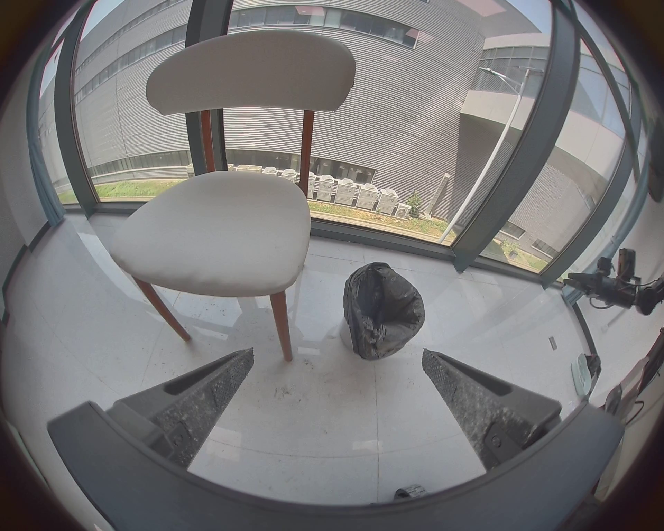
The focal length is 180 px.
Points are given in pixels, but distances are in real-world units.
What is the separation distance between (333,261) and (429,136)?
72.7cm

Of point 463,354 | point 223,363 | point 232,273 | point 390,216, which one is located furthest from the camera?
point 390,216

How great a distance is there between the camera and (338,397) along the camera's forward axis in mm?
488

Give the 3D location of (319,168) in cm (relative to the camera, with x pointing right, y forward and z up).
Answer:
(-5.4, 76.8, 45.1)

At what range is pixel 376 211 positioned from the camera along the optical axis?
0.923 metres

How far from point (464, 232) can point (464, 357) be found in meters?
0.739

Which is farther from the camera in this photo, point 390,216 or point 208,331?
point 390,216

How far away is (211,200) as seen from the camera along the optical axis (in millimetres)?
302

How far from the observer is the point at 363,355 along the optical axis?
1.293ft

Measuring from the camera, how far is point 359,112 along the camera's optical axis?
0.580 metres

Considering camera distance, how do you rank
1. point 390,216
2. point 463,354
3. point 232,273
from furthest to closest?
point 390,216 → point 463,354 → point 232,273

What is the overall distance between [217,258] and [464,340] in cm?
98.0

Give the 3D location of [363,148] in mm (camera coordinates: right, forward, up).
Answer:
(140, 692, 511)

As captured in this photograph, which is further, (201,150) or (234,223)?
(201,150)

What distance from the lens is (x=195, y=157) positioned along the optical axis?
0.544m

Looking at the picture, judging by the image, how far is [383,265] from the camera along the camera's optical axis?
21.60 inches

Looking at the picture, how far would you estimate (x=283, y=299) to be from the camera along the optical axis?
300mm

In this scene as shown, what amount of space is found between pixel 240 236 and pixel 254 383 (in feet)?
1.542

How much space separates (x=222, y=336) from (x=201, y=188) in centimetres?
47.4

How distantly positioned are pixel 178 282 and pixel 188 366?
1.515 feet

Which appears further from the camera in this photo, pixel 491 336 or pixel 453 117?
pixel 491 336

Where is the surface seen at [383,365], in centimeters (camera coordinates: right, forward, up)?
(18.4, 57.7, -35.4)

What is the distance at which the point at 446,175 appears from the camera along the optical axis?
74.1 centimetres
